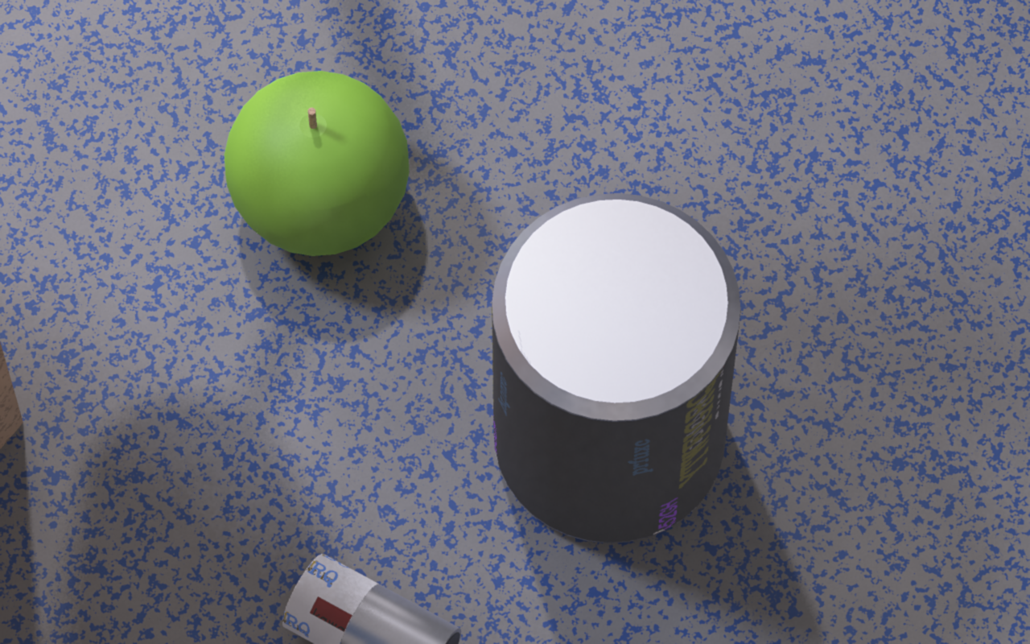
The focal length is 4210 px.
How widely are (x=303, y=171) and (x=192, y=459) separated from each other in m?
0.10

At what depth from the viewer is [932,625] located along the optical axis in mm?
1324

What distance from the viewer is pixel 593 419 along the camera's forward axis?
123.9cm

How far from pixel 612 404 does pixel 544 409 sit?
0.076ft

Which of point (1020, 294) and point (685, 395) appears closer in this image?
point (685, 395)

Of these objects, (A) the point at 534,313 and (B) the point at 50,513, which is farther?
(B) the point at 50,513

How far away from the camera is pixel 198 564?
1333mm

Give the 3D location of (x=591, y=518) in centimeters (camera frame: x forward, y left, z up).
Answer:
(131.2, -2.4, -6.1)

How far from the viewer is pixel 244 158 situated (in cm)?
133.9

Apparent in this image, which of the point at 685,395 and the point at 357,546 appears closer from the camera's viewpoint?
the point at 685,395

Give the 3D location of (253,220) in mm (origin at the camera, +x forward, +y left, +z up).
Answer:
(1347, 84, 32)

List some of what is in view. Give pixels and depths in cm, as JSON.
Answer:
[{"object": "can", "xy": [612, 365], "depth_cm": 124.0}]

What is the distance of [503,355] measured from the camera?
4.094 feet

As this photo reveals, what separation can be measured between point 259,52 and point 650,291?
0.707 ft

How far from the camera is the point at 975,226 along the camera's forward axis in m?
1.38

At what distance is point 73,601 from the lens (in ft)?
4.36

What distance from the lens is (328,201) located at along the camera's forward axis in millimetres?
1333

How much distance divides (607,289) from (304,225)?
0.427 ft
